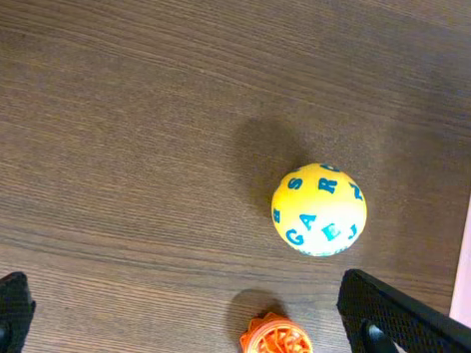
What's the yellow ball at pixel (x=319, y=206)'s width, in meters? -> 0.062 m.
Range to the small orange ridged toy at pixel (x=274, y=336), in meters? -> 0.241 m.
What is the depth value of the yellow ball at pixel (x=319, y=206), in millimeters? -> 211 mm.
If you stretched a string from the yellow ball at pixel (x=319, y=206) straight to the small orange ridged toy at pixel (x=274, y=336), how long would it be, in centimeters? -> 10.7 cm.
